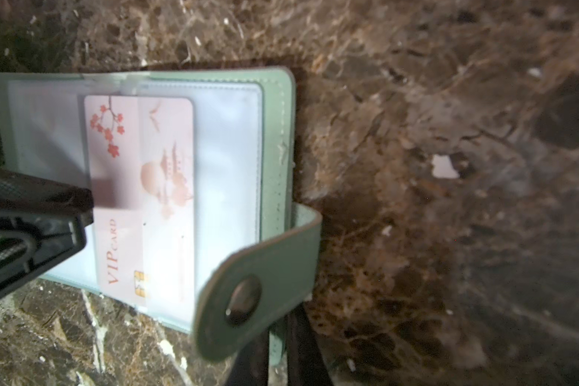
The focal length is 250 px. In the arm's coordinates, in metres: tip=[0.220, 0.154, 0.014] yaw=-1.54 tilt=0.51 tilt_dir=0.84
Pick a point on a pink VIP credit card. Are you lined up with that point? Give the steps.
Pink VIP credit card: pixel (139, 130)
Where the gripper would land: (278, 306)
Offset right in the picture ≈ -0.053 m
Offset up in the picture ≈ 0.065 m
Picture right, in the arm's axes = (cos(yaw), sin(yaw)) = (cos(-1.54), sin(-1.54)) = (0.031, -1.000)
Picture up, in the arm's axes = (-sin(yaw), cos(yaw)) = (1.000, 0.031)
Move = offset right × picture right + offset up × picture up = -0.053 × (0.031, -1.000) + 0.065 × (1.000, 0.031) = (0.063, 0.055) m
Goal = tip + move = (0.220, 0.154) + (0.063, 0.055) = (0.283, 0.209) m
Distance to move = √(0.063² + 0.055²) = 0.084 m
Lined up (within 0.02 m)? 0.084 ≥ 0.02, so no
